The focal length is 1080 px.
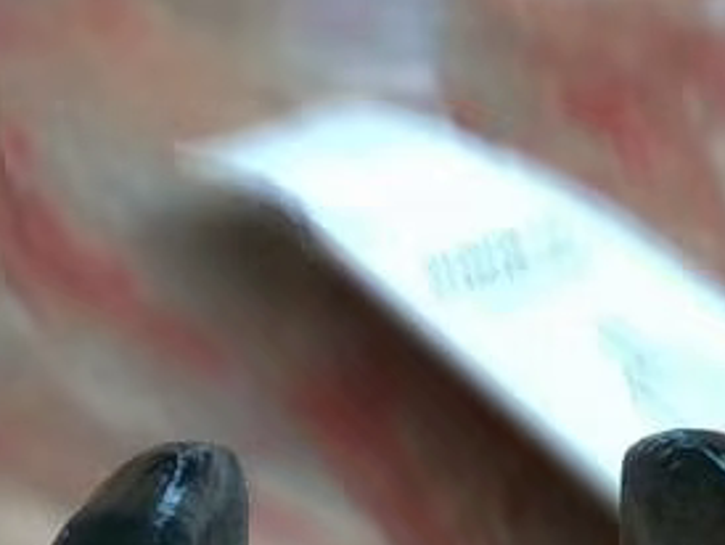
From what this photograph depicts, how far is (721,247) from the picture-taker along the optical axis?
12.01 inches

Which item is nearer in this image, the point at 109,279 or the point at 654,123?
the point at 109,279

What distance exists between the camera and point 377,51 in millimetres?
396

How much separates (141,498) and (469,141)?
27.5 centimetres

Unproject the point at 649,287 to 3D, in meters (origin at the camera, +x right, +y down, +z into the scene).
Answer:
(0.061, 0.003, 0.232)

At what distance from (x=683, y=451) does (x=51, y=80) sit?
306 millimetres

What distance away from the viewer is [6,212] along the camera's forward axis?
29.2 centimetres

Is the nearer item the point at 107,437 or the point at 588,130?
the point at 107,437

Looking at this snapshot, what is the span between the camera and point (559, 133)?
0.355 metres

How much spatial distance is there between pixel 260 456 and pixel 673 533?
14.2 cm

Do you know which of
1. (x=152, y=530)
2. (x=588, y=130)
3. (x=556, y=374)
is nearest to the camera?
(x=152, y=530)

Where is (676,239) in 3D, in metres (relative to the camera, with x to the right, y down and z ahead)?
(0.088, -0.009, 0.306)

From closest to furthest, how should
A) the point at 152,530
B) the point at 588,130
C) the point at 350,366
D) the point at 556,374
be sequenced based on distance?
the point at 152,530 < the point at 556,374 < the point at 350,366 < the point at 588,130

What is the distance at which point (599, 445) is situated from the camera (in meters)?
0.186

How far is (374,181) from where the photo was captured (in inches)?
10.13

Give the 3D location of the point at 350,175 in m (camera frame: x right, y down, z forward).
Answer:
(-0.003, -0.022, 0.259)

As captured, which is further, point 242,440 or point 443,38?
point 443,38

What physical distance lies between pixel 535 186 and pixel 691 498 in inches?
7.13

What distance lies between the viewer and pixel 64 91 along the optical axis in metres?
0.355

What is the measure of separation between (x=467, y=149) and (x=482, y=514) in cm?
10.0

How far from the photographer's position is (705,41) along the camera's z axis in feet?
1.413

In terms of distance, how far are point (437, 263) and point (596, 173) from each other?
0.121 metres

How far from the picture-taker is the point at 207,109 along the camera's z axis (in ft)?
1.145
